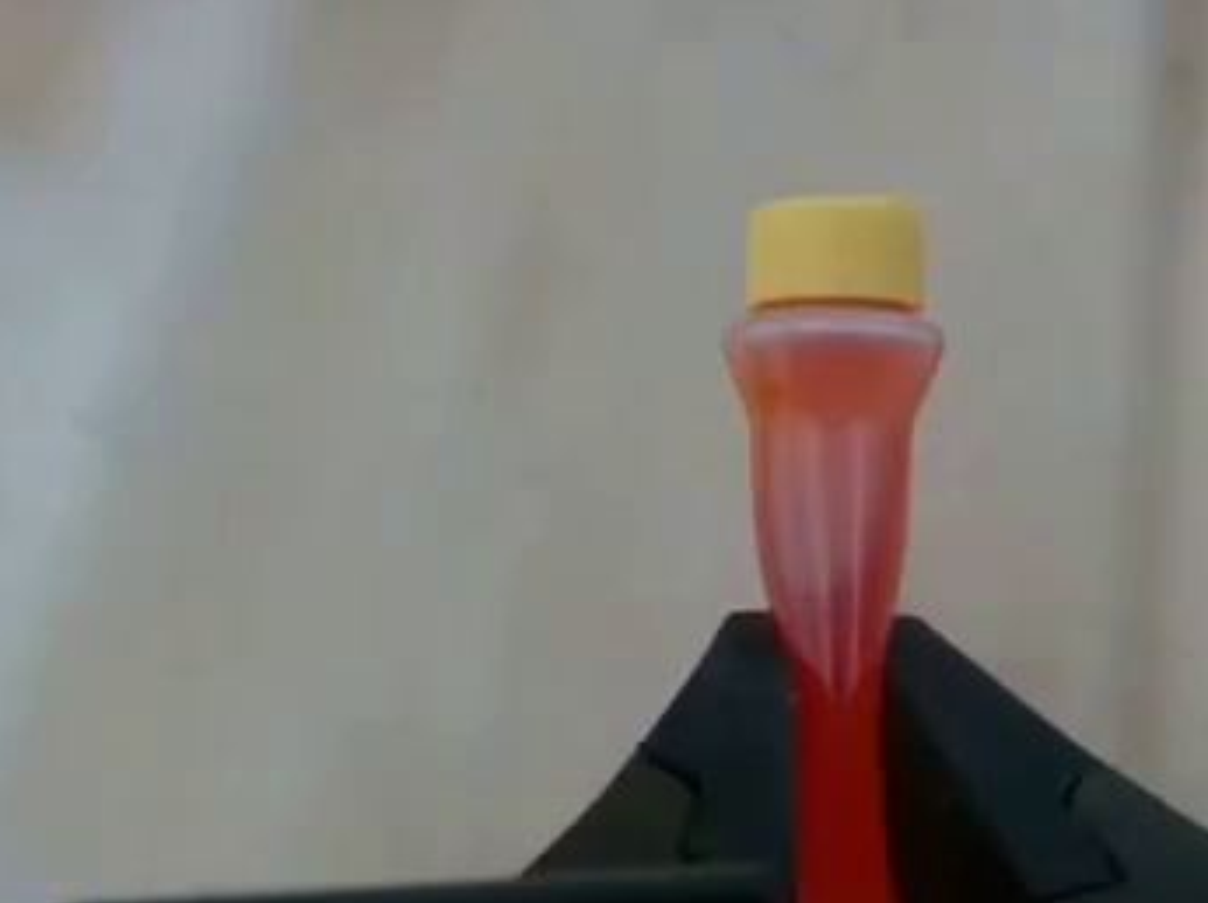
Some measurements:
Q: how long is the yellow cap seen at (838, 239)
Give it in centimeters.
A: 1.5 centimeters.
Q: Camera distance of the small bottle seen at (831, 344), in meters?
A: 0.099 meters.
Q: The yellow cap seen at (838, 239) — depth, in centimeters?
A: 10.1 centimeters.
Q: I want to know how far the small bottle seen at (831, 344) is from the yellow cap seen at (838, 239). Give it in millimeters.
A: 10 millimeters.
